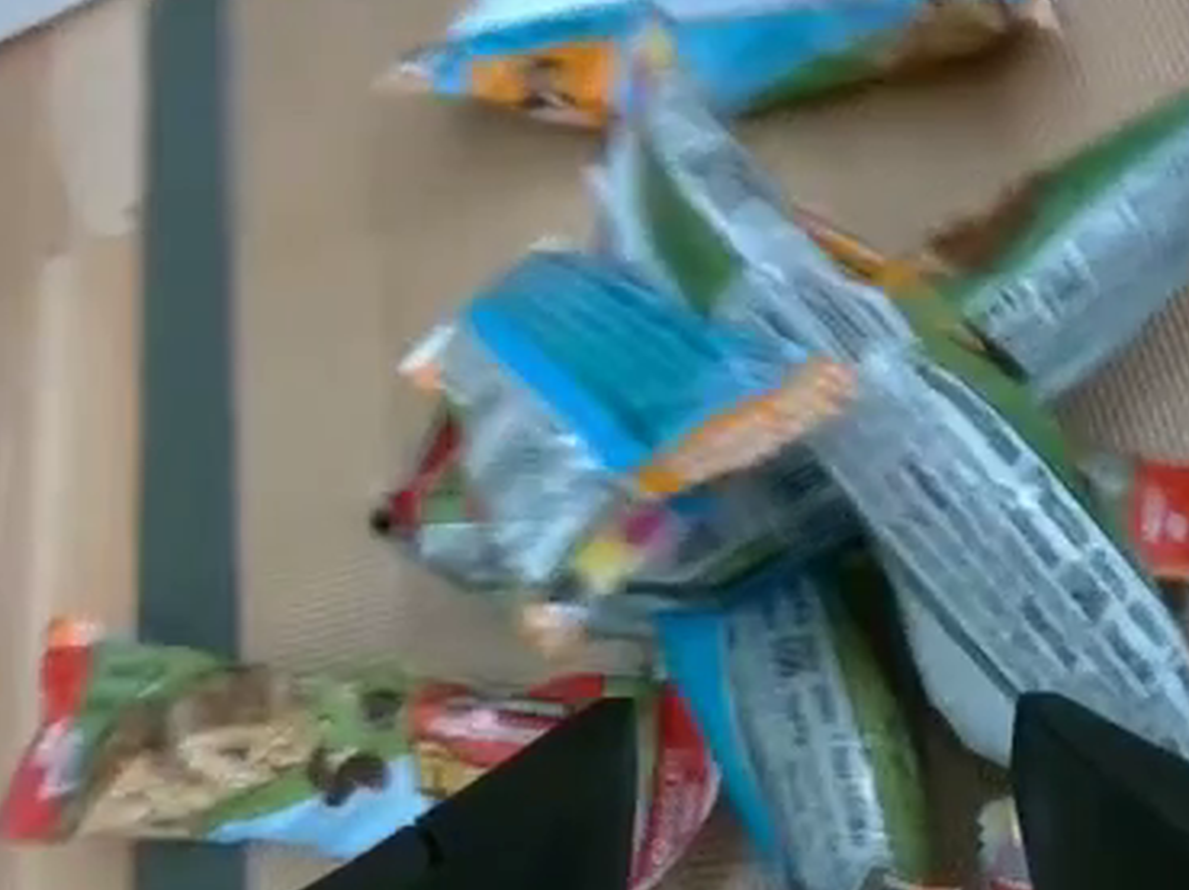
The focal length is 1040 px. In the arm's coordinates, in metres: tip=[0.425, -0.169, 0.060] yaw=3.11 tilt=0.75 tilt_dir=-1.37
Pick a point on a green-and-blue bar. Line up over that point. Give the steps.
Green-and-blue bar: pixel (808, 750)
Spot straight below the gripper: (865, 793)
Gap right in the picture ≈ -0.008 m
Gap up in the picture ≈ 0.006 m
Picture right, in the arm's axes = (cos(yaw), sin(yaw)) = (cos(3.11), sin(3.11)) = (-1.000, 0.032)
Picture up, in the arm's axes = (-sin(yaw), cos(yaw)) = (-0.032, -1.000)
Move = gap right × picture right + gap up × picture up = -0.008 × (-1.000, 0.032) + 0.006 × (-0.032, -1.000) = (0.008, -0.006) m
Target = tip + move = (0.425, -0.169) + (0.008, -0.006) = (0.433, -0.175) m
Distance to move = √(0.008² + (-0.006)²) = 0.010 m
Already lined up (within 0.02 m)? 0.010 < 0.02, so yes
